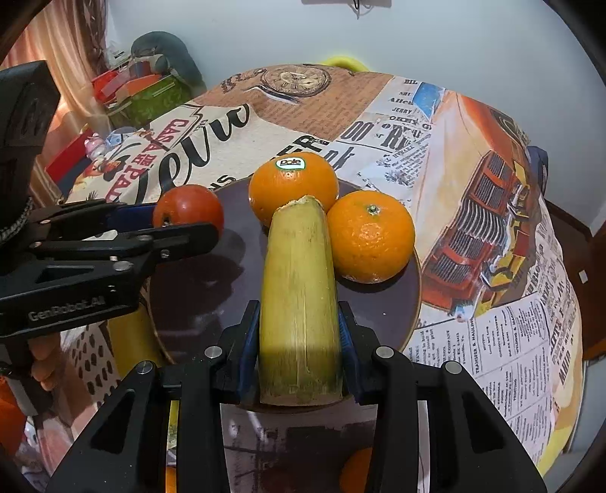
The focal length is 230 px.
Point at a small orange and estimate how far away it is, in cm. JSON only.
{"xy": [285, 178], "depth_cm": 14.5}
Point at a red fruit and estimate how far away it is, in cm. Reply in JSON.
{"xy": [186, 204], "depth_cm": 12.6}
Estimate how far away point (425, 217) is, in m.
0.182
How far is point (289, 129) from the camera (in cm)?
29.6
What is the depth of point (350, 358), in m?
0.078
